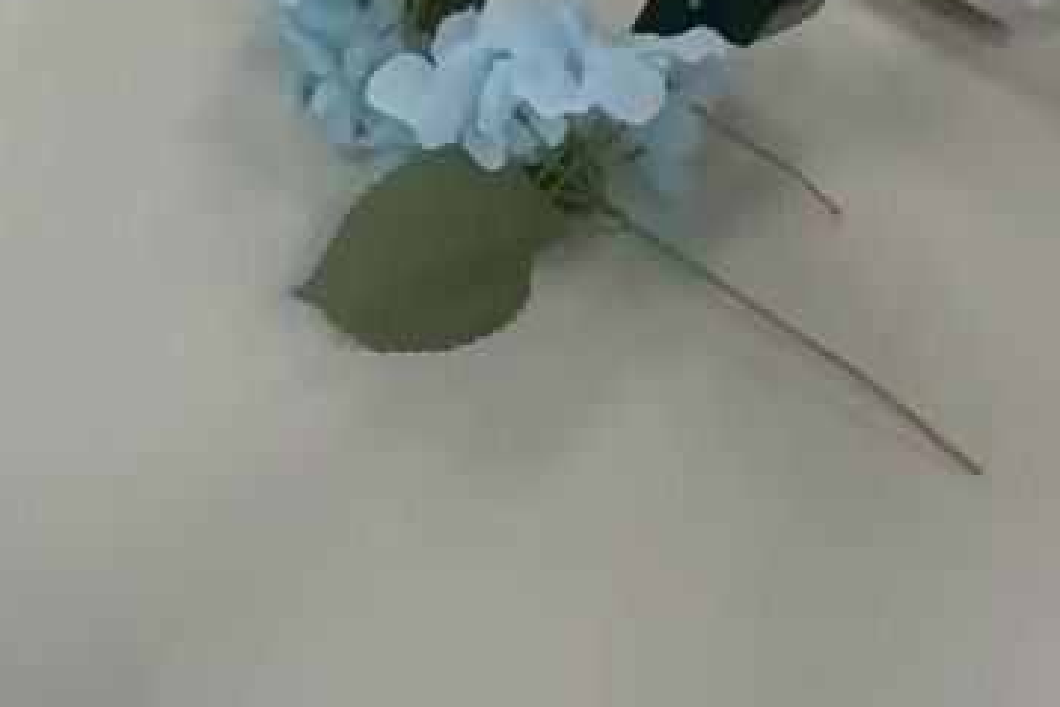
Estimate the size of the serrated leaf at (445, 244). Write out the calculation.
Actual span ≈ 8.2 cm
Edge pixels: (375, 349), (492, 174)
Span in pixels = sqrt((492 - 375)^2 + (349 - 174)^2) = 211 px
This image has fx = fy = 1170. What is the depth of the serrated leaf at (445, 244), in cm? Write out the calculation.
Depth = focal length * actual span / span in pixels = 1170 * 8.2 / 211 = 45.5 cm
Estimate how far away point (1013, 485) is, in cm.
48.9
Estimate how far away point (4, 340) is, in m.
0.410
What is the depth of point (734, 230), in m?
0.549
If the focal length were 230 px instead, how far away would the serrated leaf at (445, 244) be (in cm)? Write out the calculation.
Depth = focal length * actual span / span in pixels = 230 * 8.2 / 211 = 8.9 cm
